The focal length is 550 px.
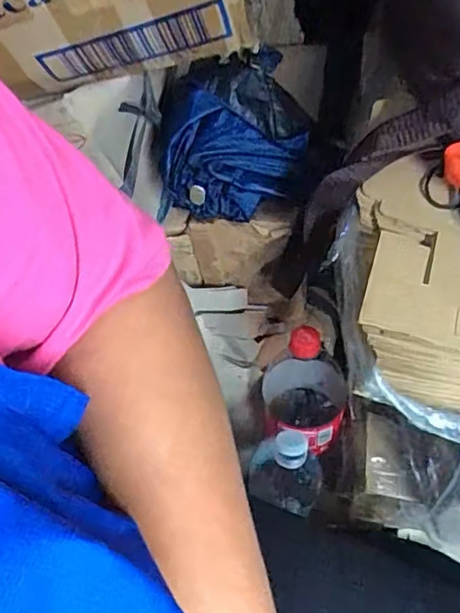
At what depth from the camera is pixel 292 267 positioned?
1.875 ft

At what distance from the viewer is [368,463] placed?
1.885 feet

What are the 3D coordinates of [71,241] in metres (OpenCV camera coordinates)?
(-0.067, -0.028, 0.232)

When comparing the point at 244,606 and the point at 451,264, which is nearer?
the point at 244,606

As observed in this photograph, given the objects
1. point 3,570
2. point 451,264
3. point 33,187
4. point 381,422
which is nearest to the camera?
point 3,570

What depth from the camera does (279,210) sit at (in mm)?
533

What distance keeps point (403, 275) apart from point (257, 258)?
0.681 ft

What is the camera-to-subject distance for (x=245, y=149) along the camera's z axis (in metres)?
0.518

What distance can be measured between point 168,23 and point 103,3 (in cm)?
5.2

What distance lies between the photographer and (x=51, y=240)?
22.4 centimetres

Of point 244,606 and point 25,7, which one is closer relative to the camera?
point 244,606

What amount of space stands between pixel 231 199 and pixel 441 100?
0.195 metres

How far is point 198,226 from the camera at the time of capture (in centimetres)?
55.8

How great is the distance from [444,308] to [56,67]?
363 millimetres

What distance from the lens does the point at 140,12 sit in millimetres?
412

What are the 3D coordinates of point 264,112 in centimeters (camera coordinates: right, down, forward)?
(3.2, -18.3, 52.2)

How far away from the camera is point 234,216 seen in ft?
1.768

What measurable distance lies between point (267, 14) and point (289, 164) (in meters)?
0.352

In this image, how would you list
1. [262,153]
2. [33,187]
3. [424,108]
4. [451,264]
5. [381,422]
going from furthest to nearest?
[381,422] > [262,153] > [424,108] > [451,264] > [33,187]

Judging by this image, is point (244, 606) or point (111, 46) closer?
point (244, 606)

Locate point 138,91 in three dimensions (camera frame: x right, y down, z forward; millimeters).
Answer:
(-85, -198, 504)

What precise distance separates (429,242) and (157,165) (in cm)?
29.8

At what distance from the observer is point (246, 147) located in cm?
51.8
